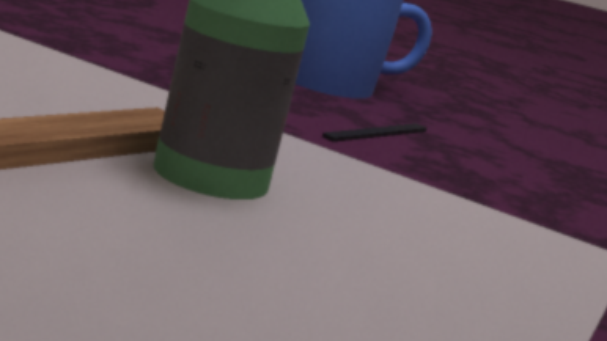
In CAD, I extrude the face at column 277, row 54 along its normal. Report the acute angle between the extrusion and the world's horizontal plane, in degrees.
1 degree
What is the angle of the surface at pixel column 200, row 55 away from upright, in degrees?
0 degrees
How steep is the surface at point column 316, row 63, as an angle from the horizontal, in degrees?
85 degrees
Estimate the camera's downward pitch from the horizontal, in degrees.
17 degrees
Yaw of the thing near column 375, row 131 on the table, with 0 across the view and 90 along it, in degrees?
51 degrees
